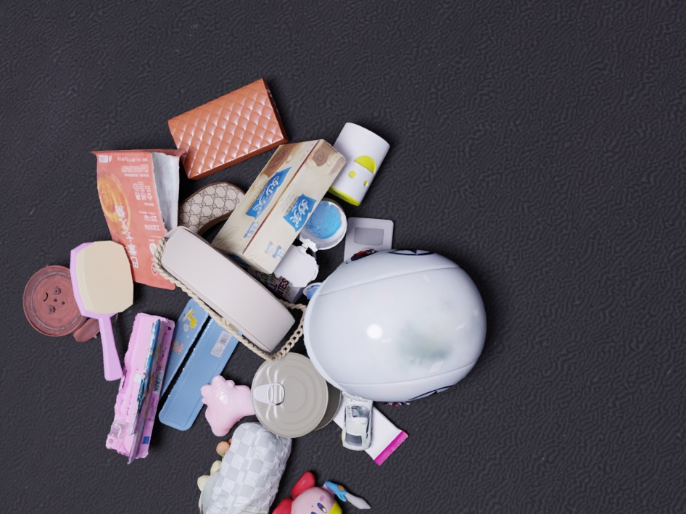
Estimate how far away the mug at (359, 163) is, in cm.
104.8
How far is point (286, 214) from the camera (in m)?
0.983
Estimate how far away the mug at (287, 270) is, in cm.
107.3
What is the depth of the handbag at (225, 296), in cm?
98.6
